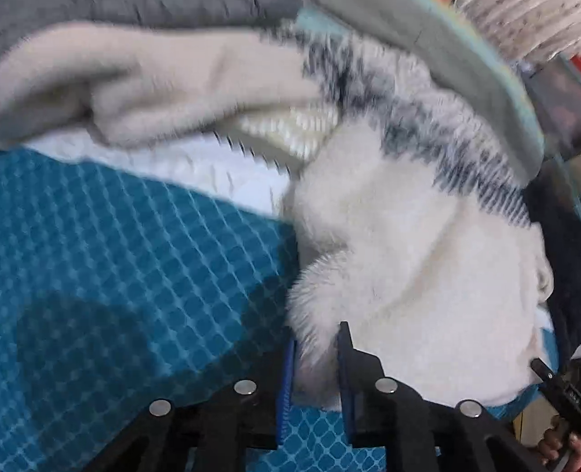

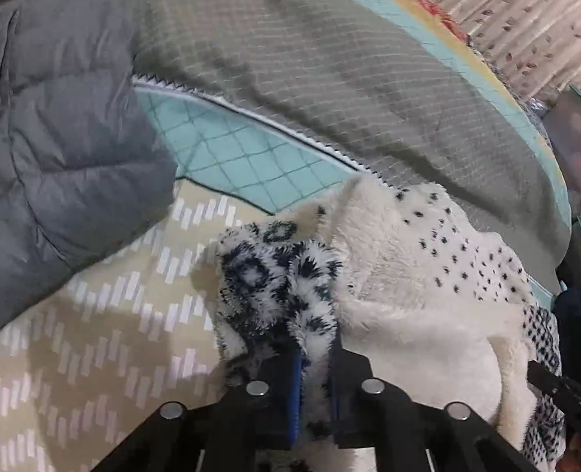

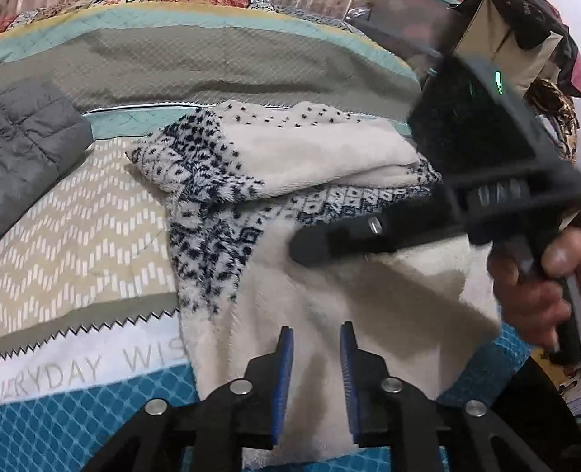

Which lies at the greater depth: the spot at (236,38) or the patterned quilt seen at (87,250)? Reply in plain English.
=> The spot at (236,38) is more distant.
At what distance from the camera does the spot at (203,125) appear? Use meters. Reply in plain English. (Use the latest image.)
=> Looks like 0.284 m.
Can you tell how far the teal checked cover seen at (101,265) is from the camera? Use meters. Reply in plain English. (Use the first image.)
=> Around 0.123 m.
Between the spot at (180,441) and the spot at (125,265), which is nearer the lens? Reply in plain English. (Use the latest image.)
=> The spot at (180,441) is closer.
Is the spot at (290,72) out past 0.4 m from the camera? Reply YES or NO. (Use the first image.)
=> NO.
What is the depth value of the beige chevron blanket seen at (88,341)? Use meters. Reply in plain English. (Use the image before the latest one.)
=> It's roughly 0.103 m from the lens.
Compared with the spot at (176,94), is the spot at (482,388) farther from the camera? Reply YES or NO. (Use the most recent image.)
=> NO.
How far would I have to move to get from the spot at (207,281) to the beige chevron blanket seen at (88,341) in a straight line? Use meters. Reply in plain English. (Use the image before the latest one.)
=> I'd say 0.076 m.
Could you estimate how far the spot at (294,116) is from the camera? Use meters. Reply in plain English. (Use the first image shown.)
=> Looks like 0.213 m.
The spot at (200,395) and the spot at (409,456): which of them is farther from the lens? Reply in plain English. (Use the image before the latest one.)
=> My answer is the spot at (200,395).
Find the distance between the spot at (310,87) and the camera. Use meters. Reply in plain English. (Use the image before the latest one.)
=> The depth is 0.242 m.
